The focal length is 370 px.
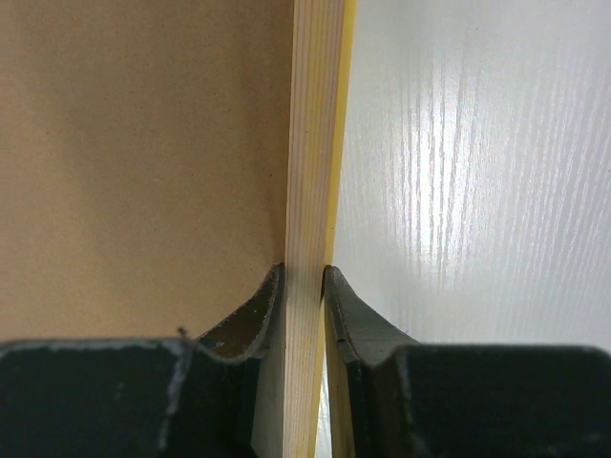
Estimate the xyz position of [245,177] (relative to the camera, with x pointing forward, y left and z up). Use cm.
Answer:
(15.6, 2.7, 2.2)

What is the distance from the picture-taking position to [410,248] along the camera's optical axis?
225 millimetres

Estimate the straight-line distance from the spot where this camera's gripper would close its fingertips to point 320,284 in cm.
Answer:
0.7

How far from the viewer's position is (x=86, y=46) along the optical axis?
141 mm

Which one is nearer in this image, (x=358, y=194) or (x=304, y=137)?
(x=304, y=137)

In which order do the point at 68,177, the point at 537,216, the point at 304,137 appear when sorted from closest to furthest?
the point at 304,137 → the point at 68,177 → the point at 537,216

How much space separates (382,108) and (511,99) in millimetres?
64

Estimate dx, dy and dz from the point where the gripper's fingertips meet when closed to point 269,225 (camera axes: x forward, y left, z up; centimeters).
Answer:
(1.3, 1.6, 1.9)

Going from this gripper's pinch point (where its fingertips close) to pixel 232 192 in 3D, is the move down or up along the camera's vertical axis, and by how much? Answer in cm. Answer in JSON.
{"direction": "up", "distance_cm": 3.3}

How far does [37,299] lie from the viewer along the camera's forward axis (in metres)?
0.19

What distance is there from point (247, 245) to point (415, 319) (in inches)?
5.37

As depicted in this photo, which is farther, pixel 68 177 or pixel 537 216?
pixel 537 216

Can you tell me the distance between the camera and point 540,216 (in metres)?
0.21

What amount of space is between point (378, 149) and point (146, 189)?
0.390 feet

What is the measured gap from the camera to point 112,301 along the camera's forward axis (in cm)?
18.7

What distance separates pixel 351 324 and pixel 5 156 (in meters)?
0.17

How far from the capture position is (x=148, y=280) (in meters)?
0.18

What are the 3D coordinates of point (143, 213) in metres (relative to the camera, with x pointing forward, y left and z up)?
(0.166, 0.074, 0.008)

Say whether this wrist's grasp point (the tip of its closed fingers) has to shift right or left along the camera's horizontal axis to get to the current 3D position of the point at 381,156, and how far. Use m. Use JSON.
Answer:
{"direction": "right", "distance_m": 0.040}

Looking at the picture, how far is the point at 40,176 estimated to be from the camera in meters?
0.17

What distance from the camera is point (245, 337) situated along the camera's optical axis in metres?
0.08

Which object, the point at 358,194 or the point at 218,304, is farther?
the point at 358,194

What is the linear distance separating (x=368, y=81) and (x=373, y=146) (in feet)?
0.11

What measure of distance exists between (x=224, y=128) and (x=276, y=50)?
3.6 cm

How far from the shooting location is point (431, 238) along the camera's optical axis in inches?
8.71

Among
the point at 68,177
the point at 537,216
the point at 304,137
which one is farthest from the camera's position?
the point at 537,216

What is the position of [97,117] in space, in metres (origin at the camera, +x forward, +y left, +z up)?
(0.152, 0.087, 0.047)
